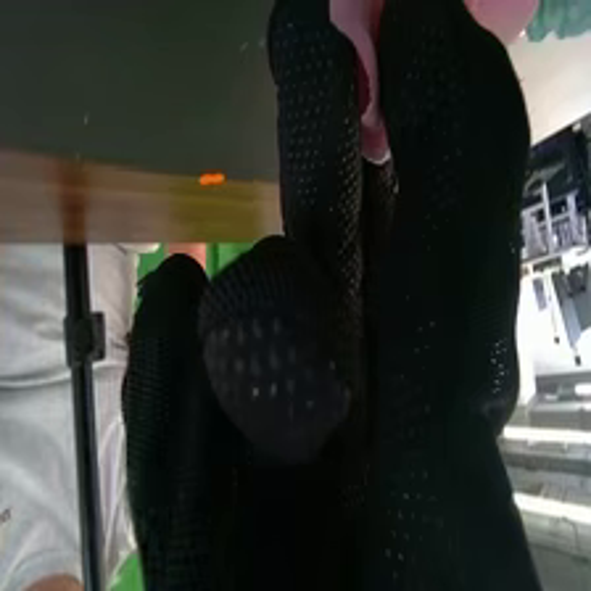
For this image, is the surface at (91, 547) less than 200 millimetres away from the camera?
Nope.
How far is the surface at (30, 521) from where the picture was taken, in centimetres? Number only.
48.2
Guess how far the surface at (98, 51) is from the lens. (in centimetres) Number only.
15.7
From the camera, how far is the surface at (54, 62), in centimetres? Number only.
15.8
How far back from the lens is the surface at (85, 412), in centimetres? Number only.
29.0
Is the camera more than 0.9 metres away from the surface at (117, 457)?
Nope.
